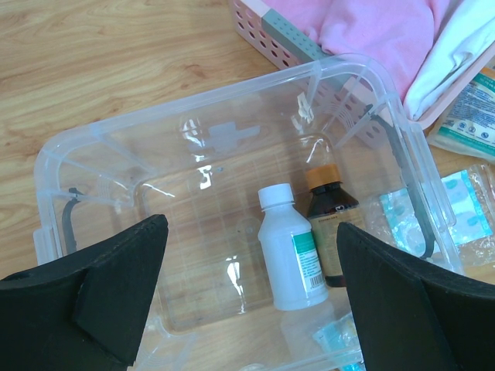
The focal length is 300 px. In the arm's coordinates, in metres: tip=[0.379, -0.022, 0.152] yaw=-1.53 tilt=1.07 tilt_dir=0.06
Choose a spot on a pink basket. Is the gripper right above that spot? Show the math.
Pink basket: pixel (248, 13)
Going straight down, the gripper lands at: (257, 234)
Error right in the image ≈ -0.009 m
Error up in the image ≈ 0.179 m
Image right, in the arm's axes = (cos(yaw), sin(yaw)) = (cos(-1.53), sin(-1.53)) = (0.041, -0.999)
Image up, in the arm's axes = (-sin(yaw), cos(yaw)) = (0.999, 0.041)
Move = error right · image right + error up · image up = -0.009 · (0.041, -0.999) + 0.179 · (0.999, 0.041) = (0.178, 0.016) m
Goal = tip + move = (0.379, -0.022) + (0.178, 0.016) = (0.557, -0.006) m
Length of the move = √(0.178² + 0.016²) = 0.179 m
Lined up (within 0.02 m)? 0.179 ≥ 0.02, so no
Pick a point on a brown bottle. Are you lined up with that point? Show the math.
Brown bottle: pixel (332, 206)
Going straight down, the gripper lands at: (257, 234)
Error right in the image ≈ 0.061 m
Error up in the image ≈ 0.023 m
Image right, in the arm's axes = (cos(yaw), sin(yaw)) = (cos(-1.53), sin(-1.53)) = (0.041, -0.999)
Image up, in the arm's axes = (-sin(yaw), cos(yaw)) = (0.999, 0.041)
Move = error right · image right + error up · image up = 0.061 · (0.041, -0.999) + 0.023 · (0.999, 0.041) = (0.025, -0.060) m
Goal = tip + move = (0.379, -0.022) + (0.025, -0.060) = (0.404, -0.082) m
Length of the move = √(0.025² + (-0.060)²) = 0.065 m
Lined up (within 0.02 m)? 0.065 ≥ 0.02, so no
